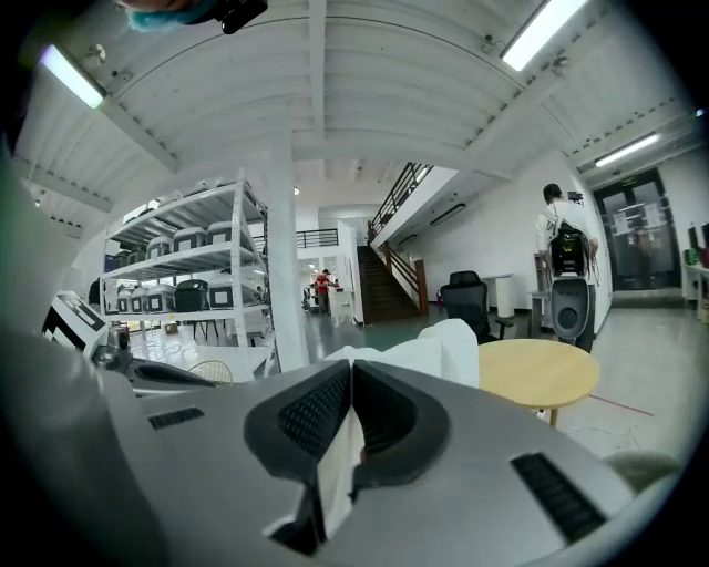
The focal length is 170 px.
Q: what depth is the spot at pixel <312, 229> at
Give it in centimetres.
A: 725.0 centimetres
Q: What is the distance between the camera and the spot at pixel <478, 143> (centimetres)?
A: 153.1 centimetres
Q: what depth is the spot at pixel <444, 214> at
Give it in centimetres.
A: 338.5 centimetres
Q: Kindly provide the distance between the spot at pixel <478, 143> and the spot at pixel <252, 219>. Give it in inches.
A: 114.5 inches
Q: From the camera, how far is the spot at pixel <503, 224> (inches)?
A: 97.2 inches
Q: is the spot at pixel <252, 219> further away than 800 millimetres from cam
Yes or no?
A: Yes
